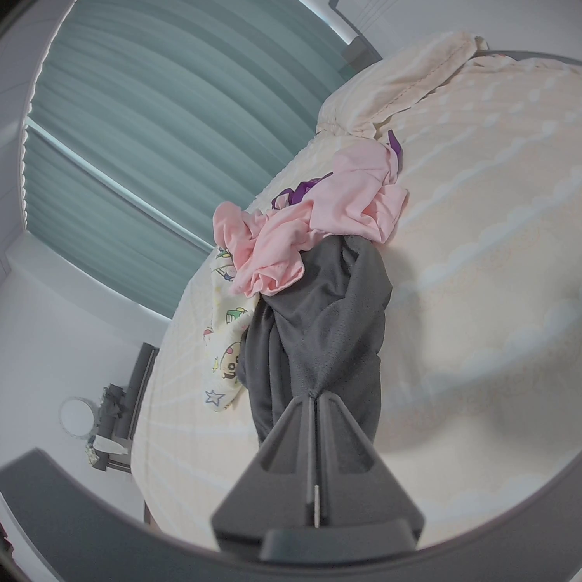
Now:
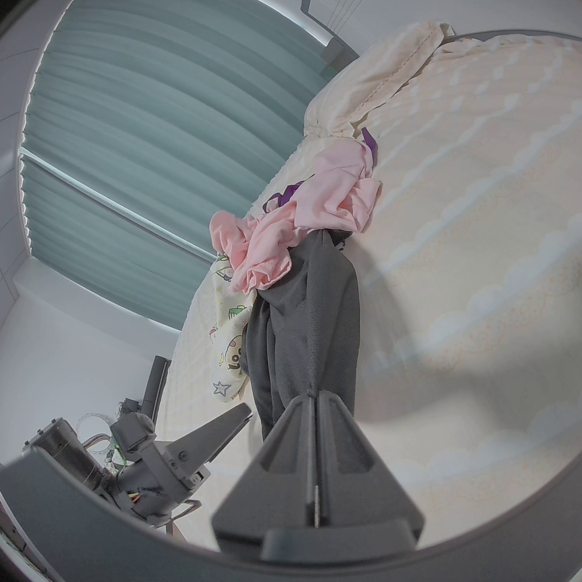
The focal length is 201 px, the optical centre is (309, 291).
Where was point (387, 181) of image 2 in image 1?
[414, 191]
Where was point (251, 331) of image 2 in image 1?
[251, 339]
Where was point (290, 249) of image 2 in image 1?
[302, 253]
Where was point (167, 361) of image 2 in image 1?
[155, 350]
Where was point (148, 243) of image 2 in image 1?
[145, 227]
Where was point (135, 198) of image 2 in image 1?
[136, 180]
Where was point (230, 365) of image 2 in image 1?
[226, 373]
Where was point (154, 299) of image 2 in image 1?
[146, 284]
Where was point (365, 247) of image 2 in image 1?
[389, 262]
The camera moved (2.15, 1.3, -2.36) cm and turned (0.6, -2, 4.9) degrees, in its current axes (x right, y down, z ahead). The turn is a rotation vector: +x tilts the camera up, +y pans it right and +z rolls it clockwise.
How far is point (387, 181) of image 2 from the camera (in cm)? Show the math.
Same point in image 1: (414, 191)
Lens distortion: too large to triangulate
Estimated depth ≈ 22.1 cm
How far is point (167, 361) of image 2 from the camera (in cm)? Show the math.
Same point in image 1: (155, 350)
Lens distortion: too large to triangulate
Estimated depth ≈ 225.9 cm
